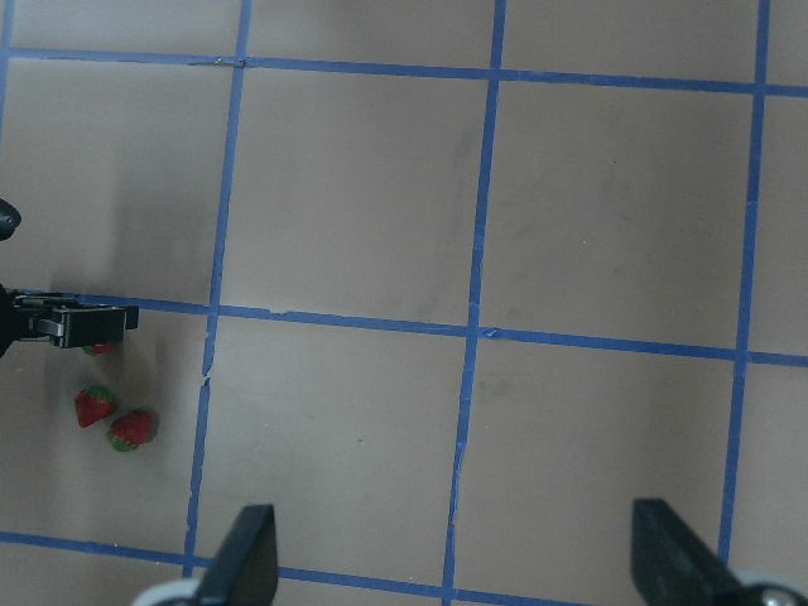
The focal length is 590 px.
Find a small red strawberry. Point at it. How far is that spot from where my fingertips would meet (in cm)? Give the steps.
Where the fingertips would meet: at (450, 516), depth ≈ 16.0 cm
Small red strawberry: at (94, 400), depth ≈ 53.7 cm
Forward = object depth - fingertip depth = 53.7 - 16.0 = 37.7 cm
Right of the fingertips ≈ -29.8 cm
Down from the fingertips ≈ 3.0 cm
Straight-line distance = √(forward² + right² + down²) = √(37.7² + (-29.8)² + 3.0²) = 48.1 cm
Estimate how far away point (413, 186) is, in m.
0.542
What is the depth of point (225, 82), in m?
0.558
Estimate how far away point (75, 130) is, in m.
0.568
